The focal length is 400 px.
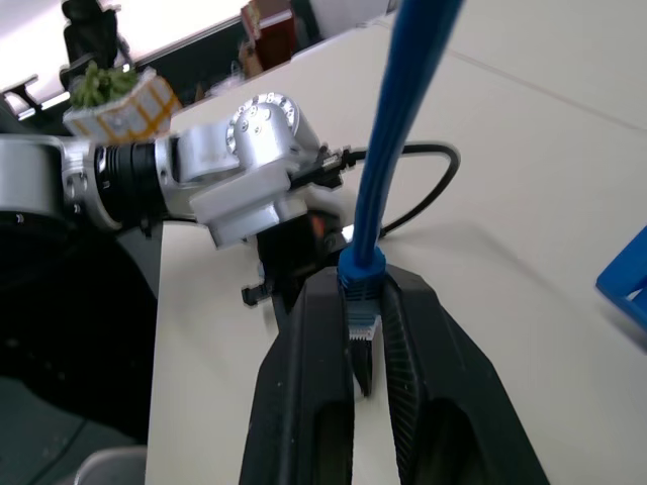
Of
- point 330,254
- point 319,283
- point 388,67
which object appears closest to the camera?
point 388,67

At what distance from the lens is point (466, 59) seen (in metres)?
0.475

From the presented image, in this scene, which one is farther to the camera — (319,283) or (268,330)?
(268,330)

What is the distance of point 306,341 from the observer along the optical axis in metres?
0.066

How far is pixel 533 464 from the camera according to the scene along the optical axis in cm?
5.5

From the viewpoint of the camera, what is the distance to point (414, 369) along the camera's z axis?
2.47 inches

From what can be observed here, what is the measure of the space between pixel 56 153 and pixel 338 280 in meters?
0.269

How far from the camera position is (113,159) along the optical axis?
27.2 centimetres

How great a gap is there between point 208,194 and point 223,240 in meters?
0.027

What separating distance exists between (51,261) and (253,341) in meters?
0.156

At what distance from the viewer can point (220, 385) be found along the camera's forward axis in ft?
0.862

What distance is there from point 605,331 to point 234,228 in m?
0.203

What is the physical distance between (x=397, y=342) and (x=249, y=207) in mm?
156

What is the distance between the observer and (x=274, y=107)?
25.4cm

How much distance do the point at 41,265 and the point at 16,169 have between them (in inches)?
2.78

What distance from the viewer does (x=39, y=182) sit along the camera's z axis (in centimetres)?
25.5

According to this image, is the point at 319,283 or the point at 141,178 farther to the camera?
the point at 141,178

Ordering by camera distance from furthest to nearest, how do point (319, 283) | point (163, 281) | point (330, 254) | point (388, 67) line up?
1. point (163, 281)
2. point (330, 254)
3. point (319, 283)
4. point (388, 67)

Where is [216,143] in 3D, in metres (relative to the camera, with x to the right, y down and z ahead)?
(-0.068, -0.066, 0.267)

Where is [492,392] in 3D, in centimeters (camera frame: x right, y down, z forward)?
(2.7, 2.4, 6.2)

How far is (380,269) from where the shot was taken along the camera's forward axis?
8.7 cm

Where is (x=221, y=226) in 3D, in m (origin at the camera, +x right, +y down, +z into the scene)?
(-0.053, -0.009, 0.220)

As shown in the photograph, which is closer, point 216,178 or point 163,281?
point 216,178
